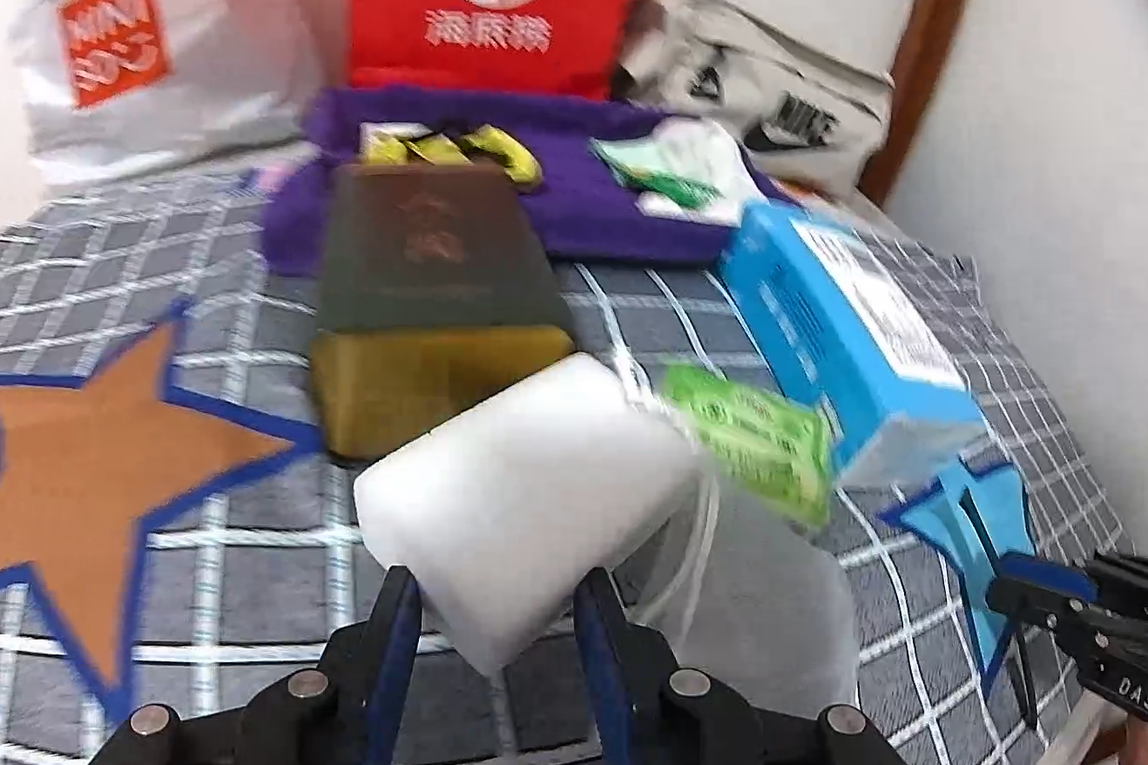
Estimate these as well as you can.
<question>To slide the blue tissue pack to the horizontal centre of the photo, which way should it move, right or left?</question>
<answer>Left.</answer>
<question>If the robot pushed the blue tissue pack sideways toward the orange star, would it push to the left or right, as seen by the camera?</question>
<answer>Left.</answer>
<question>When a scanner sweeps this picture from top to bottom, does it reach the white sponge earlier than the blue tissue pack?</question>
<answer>No.</answer>
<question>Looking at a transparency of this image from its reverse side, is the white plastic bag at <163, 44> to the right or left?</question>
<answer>Right.</answer>
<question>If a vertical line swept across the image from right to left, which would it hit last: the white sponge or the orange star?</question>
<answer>The orange star.</answer>
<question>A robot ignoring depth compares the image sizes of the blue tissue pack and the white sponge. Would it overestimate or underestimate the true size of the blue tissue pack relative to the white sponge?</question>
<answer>Underestimate.</answer>
